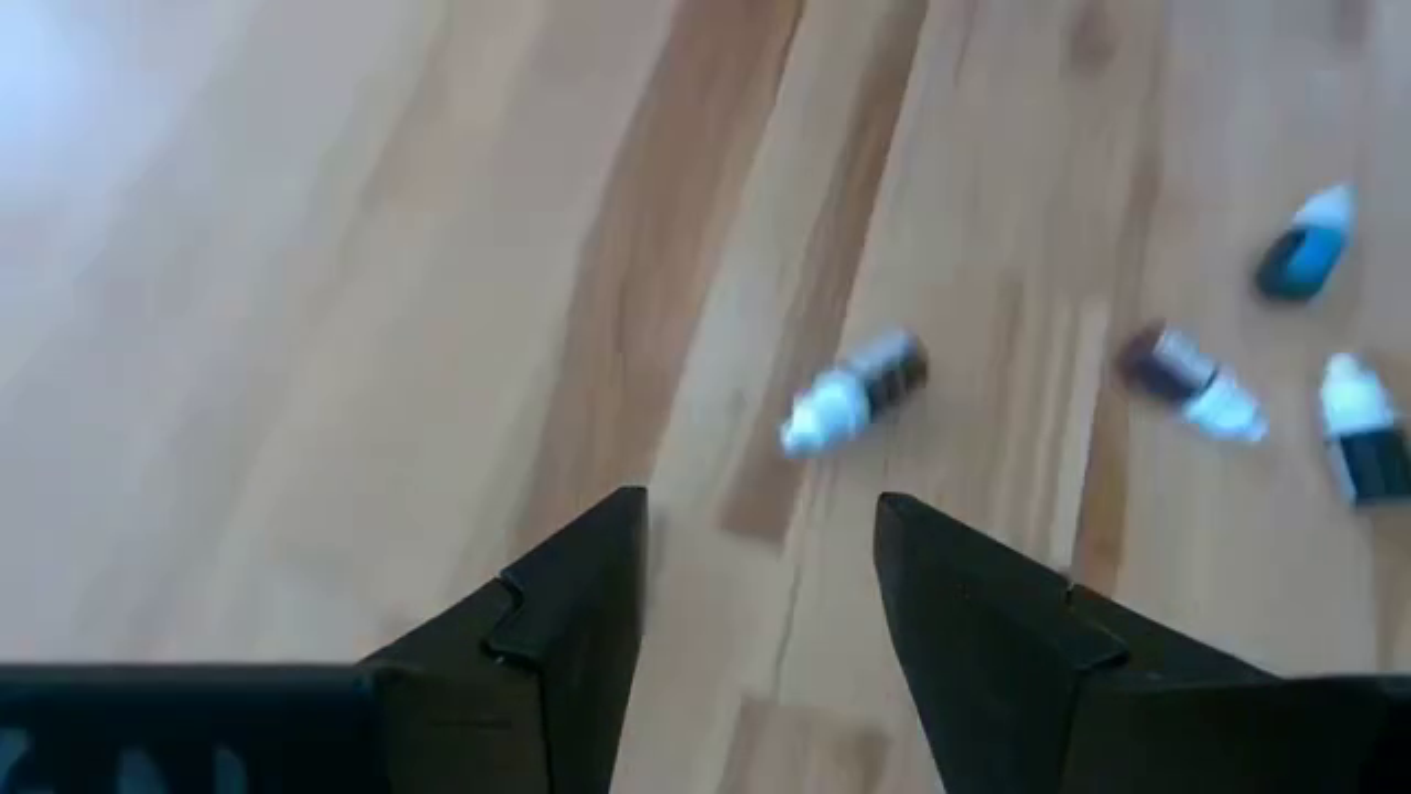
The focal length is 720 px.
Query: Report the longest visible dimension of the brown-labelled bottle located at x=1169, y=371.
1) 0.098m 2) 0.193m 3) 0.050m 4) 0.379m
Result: 3)
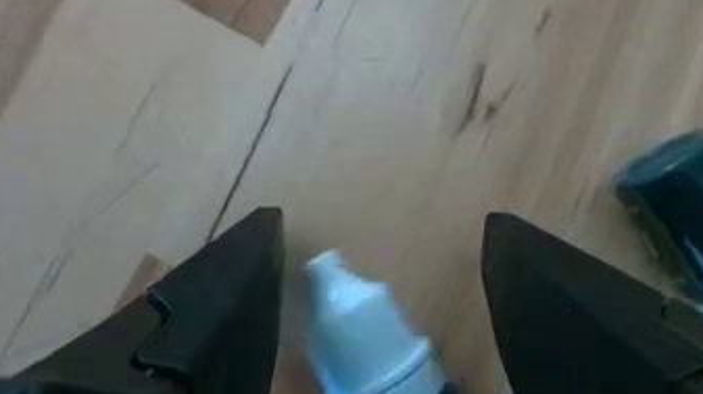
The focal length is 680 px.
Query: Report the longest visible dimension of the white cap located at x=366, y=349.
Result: 0.023m
